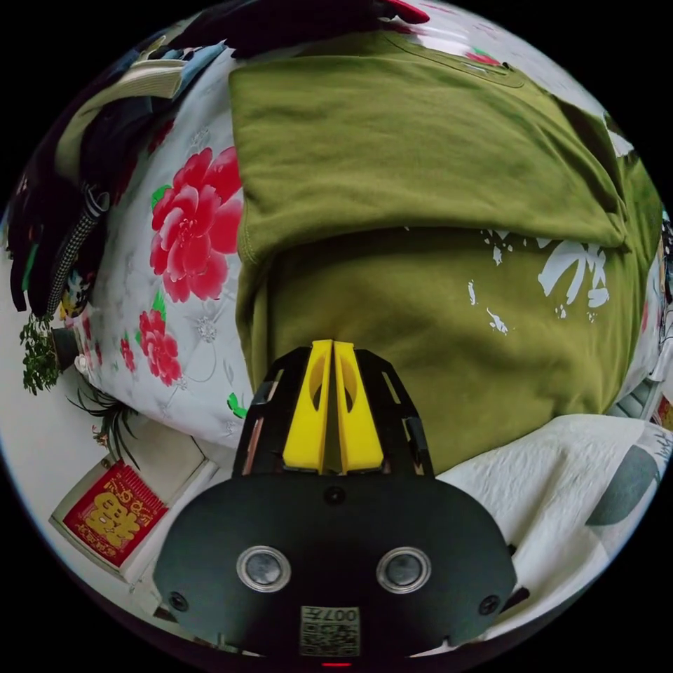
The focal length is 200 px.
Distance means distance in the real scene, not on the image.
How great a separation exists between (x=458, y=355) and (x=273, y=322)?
0.167 m

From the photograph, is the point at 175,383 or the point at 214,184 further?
the point at 175,383

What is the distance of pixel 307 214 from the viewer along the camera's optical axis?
123 mm

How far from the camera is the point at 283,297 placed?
166 mm

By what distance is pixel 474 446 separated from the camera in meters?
0.170

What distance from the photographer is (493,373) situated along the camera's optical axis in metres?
0.152

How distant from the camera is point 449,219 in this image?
113 mm

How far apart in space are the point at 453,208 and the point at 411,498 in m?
0.171

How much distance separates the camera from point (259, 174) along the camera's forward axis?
0.394ft

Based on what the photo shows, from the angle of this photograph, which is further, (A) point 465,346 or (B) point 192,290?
(B) point 192,290

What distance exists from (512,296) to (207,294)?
0.310 meters

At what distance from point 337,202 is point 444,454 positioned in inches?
10.23

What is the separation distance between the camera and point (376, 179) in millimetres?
117

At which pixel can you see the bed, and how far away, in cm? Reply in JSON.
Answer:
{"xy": [189, 308], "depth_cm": 20.5}

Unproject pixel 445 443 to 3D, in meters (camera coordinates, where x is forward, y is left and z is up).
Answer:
(0.177, -0.116, -0.109)

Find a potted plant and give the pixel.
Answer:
(39, 354)

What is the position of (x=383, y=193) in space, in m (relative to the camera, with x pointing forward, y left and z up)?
(0.112, -0.032, 0.104)

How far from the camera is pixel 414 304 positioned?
0.143m
